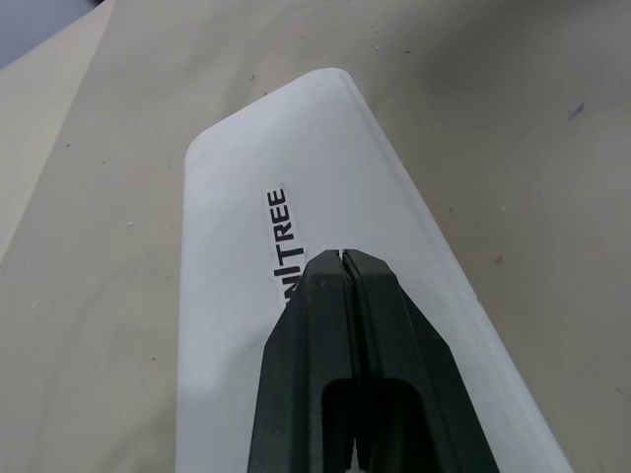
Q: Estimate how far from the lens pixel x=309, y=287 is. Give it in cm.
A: 7.2 centimeters
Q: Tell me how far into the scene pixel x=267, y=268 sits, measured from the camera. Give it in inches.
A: 4.7 inches
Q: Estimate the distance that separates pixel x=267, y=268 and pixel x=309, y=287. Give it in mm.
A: 49 millimeters
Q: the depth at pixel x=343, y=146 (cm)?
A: 13.8 centimeters
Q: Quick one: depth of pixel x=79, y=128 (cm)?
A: 33.1 centimeters
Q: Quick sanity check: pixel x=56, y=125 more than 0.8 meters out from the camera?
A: no
